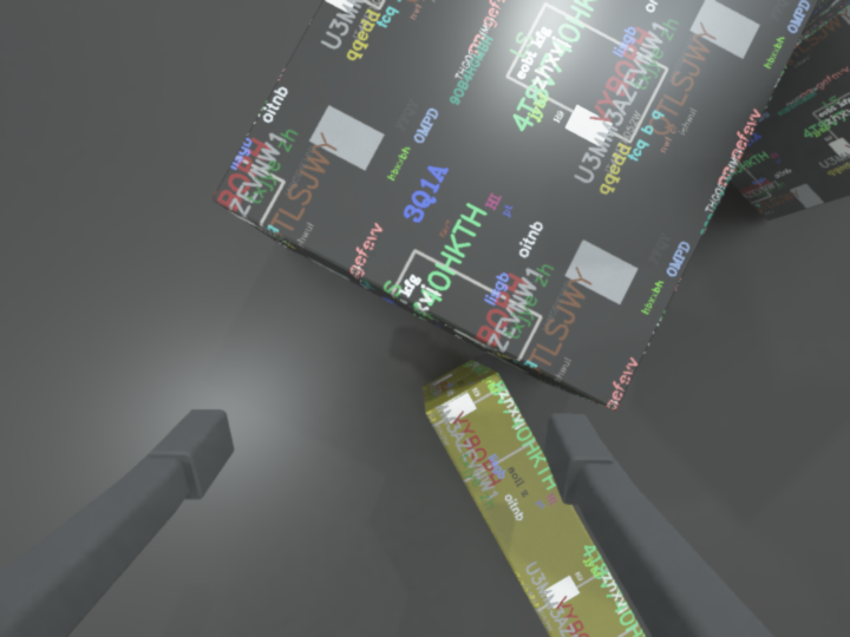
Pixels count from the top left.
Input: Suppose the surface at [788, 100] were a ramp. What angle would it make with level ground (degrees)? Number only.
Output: 90
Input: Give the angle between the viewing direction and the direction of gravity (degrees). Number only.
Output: 2
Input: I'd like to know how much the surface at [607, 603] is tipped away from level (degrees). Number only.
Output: 0
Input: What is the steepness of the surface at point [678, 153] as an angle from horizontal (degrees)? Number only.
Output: 0
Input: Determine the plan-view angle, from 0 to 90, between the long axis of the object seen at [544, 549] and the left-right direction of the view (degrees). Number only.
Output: 61
